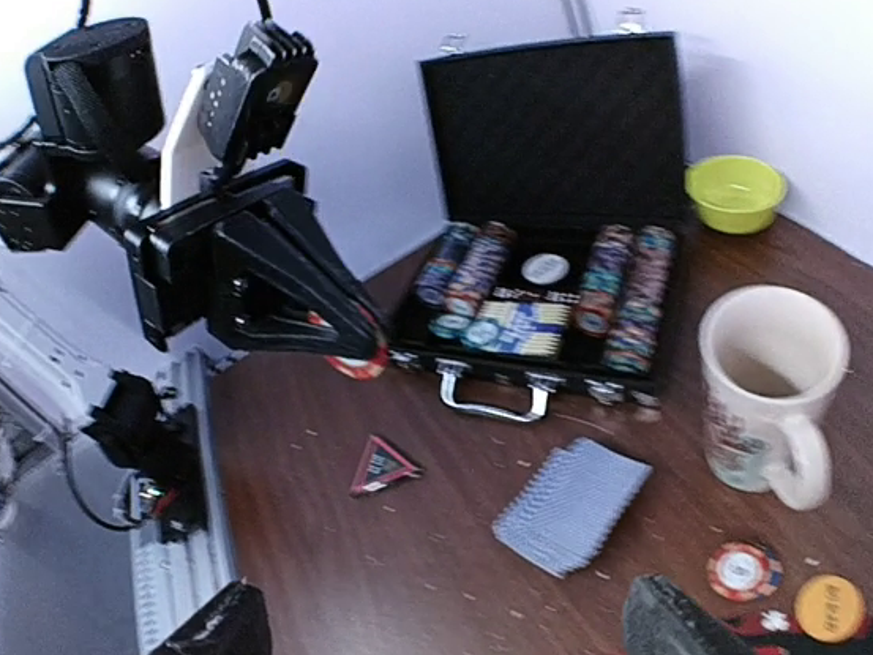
If the photo were flipped upside down, which of the white patterned mug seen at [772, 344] or the black-and-red triangle would end up nearer the top edge?
Answer: The black-and-red triangle.
To keep a napkin apart from the white patterned mug, which side of the photo, right or left, should it be placed on?
Answer: Left.
If this photo were turned upside down, would the white patterned mug show up to the left or right of the black-and-red triangle?
Answer: Left.
If a scanner read this picture from top to bottom, which of the white patterned mug or the black-and-red triangle would get scanned first?
Answer: The white patterned mug.
With two side-by-side cameras at this spot, which would have the smaller pixel offset between views: the black-and-red triangle or the white patterned mug?
Answer: The black-and-red triangle.
